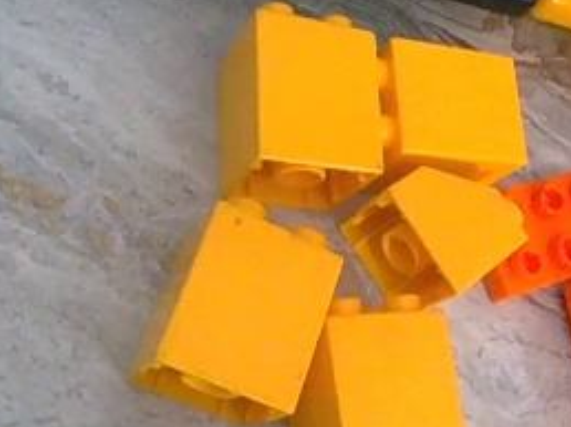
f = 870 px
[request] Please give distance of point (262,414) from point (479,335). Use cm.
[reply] 7.7cm
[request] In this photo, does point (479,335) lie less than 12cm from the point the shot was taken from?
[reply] no
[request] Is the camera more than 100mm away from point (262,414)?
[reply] yes
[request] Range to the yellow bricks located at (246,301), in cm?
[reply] 18.9cm
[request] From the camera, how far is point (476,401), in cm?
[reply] 23.7cm
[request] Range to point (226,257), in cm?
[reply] 19.0cm
